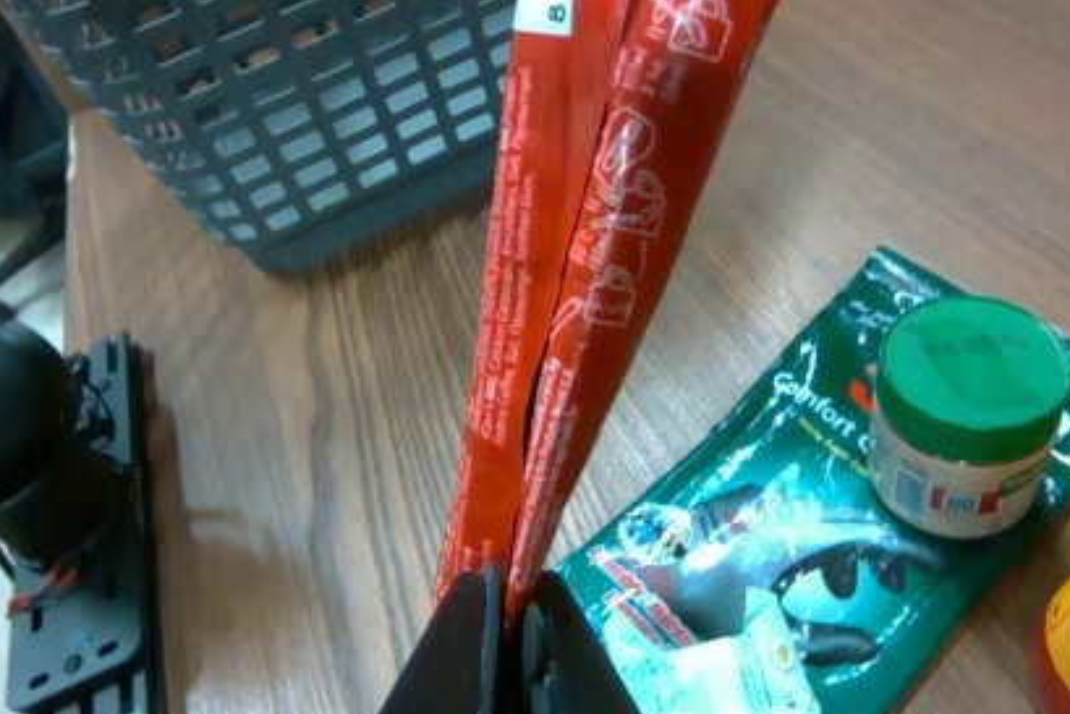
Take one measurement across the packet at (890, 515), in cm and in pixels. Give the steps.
Actual size ≈ 12.9 cm
Edge pixels: (748, 396), (982, 592)
Size in the image = √((982 - 748)² + (592 - 396)²) = 305 px
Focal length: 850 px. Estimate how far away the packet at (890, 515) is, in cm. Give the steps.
Depth = focal length · actual size / size in the image = 850 · 12.9 / 305 = 36.0 cm
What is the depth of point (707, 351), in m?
0.467
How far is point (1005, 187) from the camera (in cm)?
49.3
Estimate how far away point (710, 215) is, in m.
0.538
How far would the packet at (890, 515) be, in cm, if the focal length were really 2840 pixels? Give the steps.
Depth = focal length · actual size / size in the image = 2840 · 12.9 / 305 = 120.1 cm
